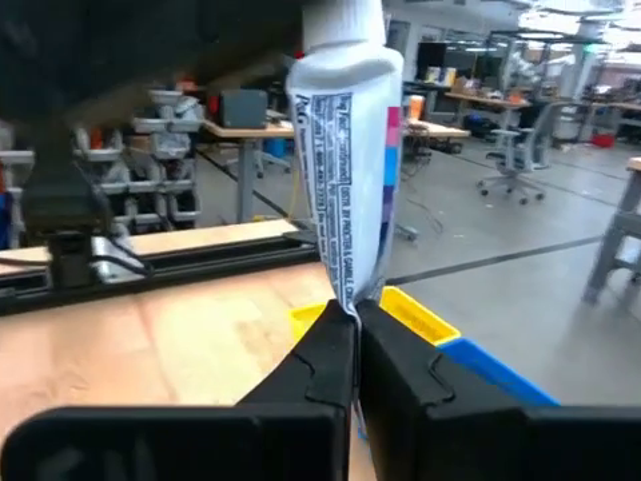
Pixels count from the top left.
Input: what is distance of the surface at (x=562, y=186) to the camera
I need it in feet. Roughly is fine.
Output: 16
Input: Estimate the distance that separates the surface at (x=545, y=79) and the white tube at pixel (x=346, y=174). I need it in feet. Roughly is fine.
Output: 20
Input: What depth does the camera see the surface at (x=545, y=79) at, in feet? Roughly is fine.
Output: 17
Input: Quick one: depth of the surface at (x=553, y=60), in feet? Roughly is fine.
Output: 17
